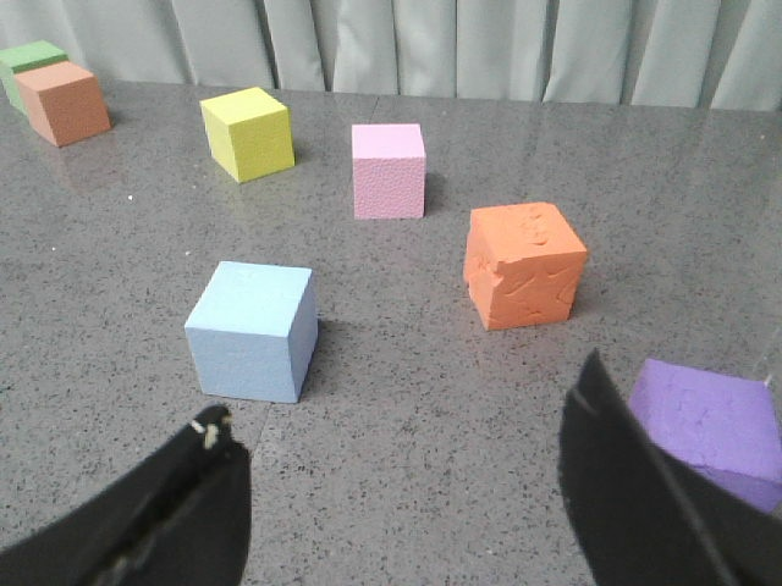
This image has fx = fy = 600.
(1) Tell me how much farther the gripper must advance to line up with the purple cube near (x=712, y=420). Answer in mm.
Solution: 147
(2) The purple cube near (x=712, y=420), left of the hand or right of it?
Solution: right
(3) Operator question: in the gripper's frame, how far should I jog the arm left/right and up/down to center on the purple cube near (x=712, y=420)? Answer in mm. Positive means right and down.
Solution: (149, 91)
